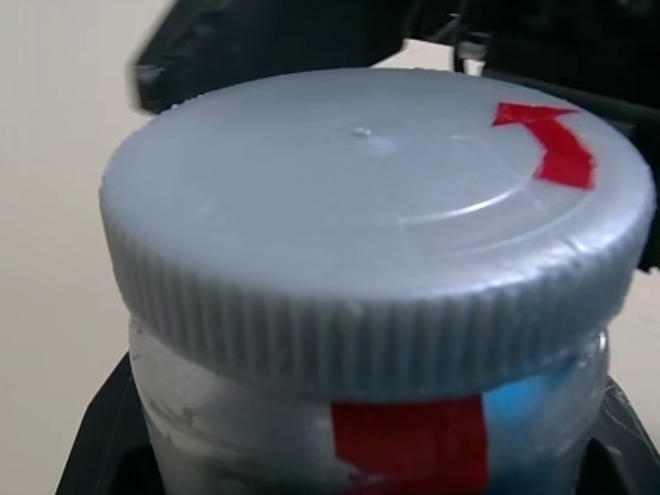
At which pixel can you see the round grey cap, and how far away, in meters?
(378, 226), 0.060 meters

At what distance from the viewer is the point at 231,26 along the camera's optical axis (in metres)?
0.11

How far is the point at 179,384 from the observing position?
0.07 m

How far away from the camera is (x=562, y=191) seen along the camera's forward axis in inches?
2.57

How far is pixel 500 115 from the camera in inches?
3.11

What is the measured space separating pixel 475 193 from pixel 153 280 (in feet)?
0.11

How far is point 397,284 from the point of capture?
5.4 cm

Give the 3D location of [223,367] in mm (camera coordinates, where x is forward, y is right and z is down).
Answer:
(62, -11, 12)

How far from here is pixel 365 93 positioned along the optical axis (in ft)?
0.28

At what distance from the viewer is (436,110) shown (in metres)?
0.08

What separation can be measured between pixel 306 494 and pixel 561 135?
0.170 feet

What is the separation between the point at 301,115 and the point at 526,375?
42 mm

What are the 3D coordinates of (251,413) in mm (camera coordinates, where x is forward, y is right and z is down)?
(63, -8, 18)

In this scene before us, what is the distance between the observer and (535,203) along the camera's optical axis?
64 millimetres

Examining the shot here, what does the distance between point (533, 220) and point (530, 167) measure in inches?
0.40
